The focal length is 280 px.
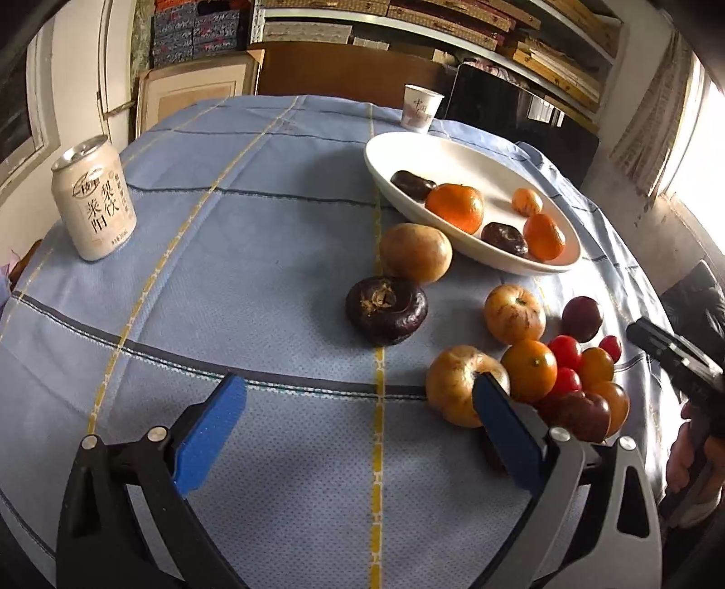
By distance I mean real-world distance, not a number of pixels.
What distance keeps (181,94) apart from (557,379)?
1511mm

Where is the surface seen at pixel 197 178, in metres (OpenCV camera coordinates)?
(-0.166, -0.124, 0.233)

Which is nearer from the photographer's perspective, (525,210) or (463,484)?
(463,484)

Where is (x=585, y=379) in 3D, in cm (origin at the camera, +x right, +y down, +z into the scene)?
(15.8, 5.6, 14.1)

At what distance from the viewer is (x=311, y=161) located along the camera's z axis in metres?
0.284

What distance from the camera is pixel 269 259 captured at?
18.3 centimetres

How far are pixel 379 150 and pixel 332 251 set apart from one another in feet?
0.471

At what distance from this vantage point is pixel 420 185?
20.7cm

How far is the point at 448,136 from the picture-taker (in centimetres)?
46.7

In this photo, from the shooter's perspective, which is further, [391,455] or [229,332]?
[229,332]

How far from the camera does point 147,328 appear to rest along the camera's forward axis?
13.3cm

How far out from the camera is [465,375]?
0.123m

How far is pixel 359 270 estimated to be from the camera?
0.626 ft

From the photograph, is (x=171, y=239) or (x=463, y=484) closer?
(x=463, y=484)

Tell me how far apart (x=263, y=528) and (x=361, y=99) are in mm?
1375

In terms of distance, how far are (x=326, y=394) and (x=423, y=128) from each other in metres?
0.492

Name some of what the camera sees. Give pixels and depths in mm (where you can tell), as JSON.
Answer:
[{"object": "dark water chestnut", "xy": [385, 309]}, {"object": "white oval plate", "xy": [458, 150], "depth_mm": 333}, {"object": "tan fruit", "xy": [453, 385], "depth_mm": 120}, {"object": "paper cup", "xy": [420, 108], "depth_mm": 401}, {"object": "drink can", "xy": [94, 199]}]

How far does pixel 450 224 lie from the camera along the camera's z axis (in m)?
0.178
